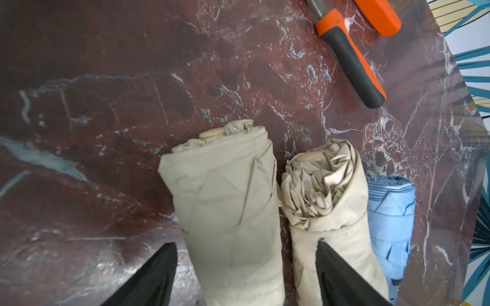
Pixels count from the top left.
**Of the gripper's left or right sides in the wrist camera view, which one has the light blue umbrella at 390,212?**
right

**If a line-scan sensor read this frame column by column starting from the left edge, which would it capture first, the light blue umbrella at 390,212 or the beige umbrella at 225,206?**
the beige umbrella

**First claim: the beige umbrella at 225,206 is closer to the camera than the light blue umbrella at 390,212. Second claim: the light blue umbrella at 390,212 is closer to the camera than the beige umbrella at 225,206. Which should be accepted, the second claim or the first claim?**
the first claim

